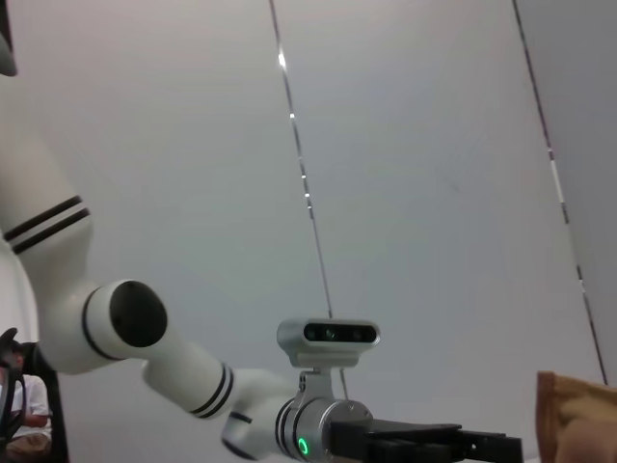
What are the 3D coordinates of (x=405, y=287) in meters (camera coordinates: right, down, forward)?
(0.142, 0.086, 0.914)

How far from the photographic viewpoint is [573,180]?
0.936 m

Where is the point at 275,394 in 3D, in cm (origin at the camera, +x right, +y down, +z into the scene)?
(-4.0, 16.2, 58.6)

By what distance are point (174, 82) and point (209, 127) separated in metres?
0.090

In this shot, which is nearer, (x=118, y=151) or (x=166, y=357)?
(x=166, y=357)

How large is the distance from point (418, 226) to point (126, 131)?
474 mm

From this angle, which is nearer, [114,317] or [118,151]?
[114,317]

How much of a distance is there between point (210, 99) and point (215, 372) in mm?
493

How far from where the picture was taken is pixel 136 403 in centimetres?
85.7

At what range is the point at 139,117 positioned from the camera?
896 mm

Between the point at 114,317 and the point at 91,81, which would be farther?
the point at 91,81

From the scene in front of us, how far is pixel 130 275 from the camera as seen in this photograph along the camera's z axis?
853mm

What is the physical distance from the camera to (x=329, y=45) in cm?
96.0

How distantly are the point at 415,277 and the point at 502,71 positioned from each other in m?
0.382

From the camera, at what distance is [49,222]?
0.485 m

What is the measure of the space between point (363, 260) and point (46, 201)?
1.721ft

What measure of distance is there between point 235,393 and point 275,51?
0.580 m

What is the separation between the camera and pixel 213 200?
89.6 cm

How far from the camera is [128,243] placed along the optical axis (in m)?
0.861

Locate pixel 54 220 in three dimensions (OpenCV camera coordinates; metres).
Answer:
(-0.216, -0.010, 0.487)

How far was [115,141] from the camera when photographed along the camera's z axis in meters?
0.882
